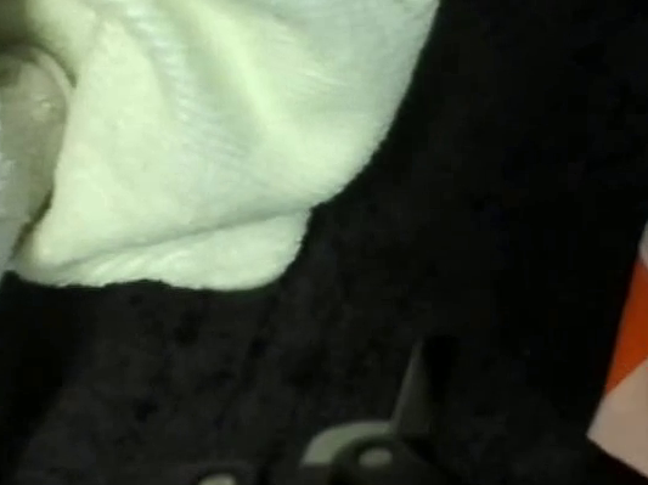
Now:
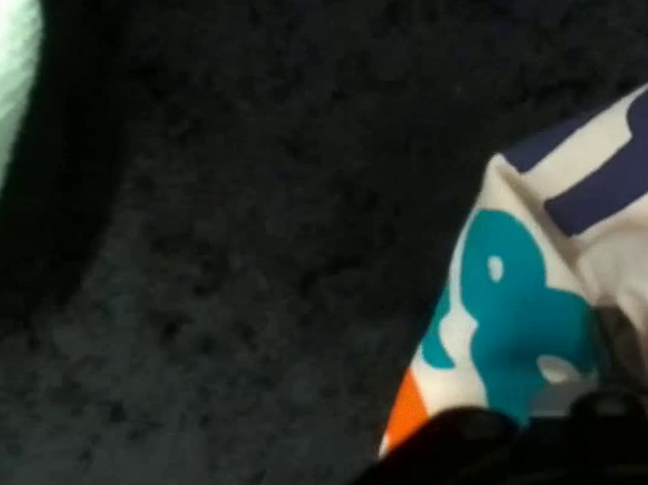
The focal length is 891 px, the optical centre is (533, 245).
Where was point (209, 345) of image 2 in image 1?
[508, 218]
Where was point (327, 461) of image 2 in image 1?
[592, 319]
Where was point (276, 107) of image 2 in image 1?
[577, 26]
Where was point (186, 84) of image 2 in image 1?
[508, 4]
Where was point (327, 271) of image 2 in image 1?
[605, 163]
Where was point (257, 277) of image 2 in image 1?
[550, 165]
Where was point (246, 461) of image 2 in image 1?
[529, 315]
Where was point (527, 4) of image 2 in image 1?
out of view
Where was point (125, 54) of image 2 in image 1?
out of view
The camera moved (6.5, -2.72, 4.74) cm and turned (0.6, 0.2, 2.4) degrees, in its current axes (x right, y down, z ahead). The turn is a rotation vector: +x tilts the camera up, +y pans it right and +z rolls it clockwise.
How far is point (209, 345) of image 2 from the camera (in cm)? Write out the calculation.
Match in image 1: (508, 218)
Lens distortion: small
Without the rotation = (508, 218) rotated by (-0.6, -0.2, -2.4) degrees = (504, 228)
Disparity in x = 504 - 209 = 295 px
Pixels from centre = 504 - 533 = -29 px
Depth = (focal length * move right - pixels from centre * move ahead) / disparity = (891 * 6.5 - (-29) * 4.74) / 295 = (5791.5 - (-137.46)) / 295 = 5928.96 / 295 = 20.1 cm
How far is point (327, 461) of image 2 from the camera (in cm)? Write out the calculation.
Match in image 1: (592, 319)
Lens distortion: small
Without the rotation = (592, 319) rotated by (-0.6, -0.2, -2.4) degrees = (592, 326)
Disparity in x = 592 - 327 = 265 px
Pixels from centre = 592 - 533 = 59 px
Depth = (focal length * move right - pixels from centre * move ahead) / disparity = (891 * 6.5 - 59 * 4.74) / 265 = (5791.5 - 279.66) / 265 = 5511.84 / 265 = 20.8 cm
